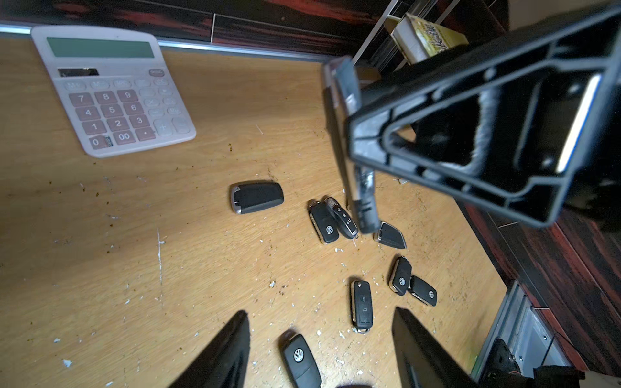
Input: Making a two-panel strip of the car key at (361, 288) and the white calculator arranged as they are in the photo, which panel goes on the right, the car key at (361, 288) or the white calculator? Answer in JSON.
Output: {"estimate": "the car key"}
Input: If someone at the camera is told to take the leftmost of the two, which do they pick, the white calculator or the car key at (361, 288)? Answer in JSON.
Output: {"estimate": "the white calculator"}
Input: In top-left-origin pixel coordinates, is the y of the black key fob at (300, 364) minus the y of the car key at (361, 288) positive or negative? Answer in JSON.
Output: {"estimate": "positive"}
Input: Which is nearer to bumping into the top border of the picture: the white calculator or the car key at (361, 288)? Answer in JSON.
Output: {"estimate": "the white calculator"}
